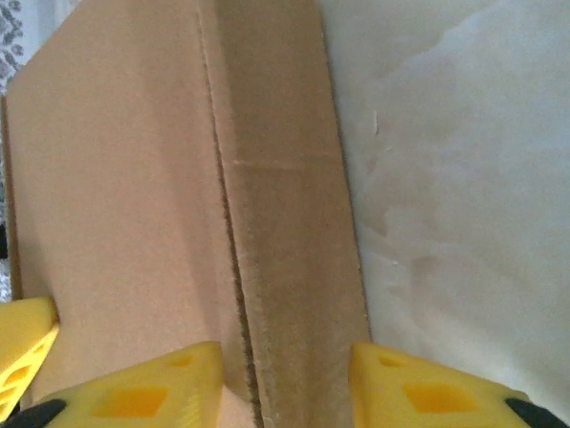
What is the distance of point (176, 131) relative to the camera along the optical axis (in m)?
0.103

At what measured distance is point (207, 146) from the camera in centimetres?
9.1

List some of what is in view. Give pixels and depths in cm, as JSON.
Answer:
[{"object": "yellow wedge", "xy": [11, 353], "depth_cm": 14.7}]

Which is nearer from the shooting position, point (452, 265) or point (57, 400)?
point (57, 400)

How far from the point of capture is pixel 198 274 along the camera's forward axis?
0.096 m

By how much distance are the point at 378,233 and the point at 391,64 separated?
0.170ft

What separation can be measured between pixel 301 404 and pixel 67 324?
4.61 inches

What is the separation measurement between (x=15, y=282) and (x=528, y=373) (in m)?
0.221

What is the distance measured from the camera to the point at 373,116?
12.0 centimetres

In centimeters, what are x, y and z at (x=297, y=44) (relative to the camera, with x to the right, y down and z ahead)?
(0.4, -4.9, 11.0)

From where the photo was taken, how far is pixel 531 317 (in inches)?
3.47

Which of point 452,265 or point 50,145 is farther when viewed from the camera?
point 50,145

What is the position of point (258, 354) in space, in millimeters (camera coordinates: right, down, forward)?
(-6, 31, 83)

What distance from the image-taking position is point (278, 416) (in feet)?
0.272

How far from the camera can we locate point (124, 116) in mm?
122

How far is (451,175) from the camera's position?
0.332 feet

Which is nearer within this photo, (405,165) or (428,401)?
(428,401)

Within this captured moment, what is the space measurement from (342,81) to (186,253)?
0.254ft
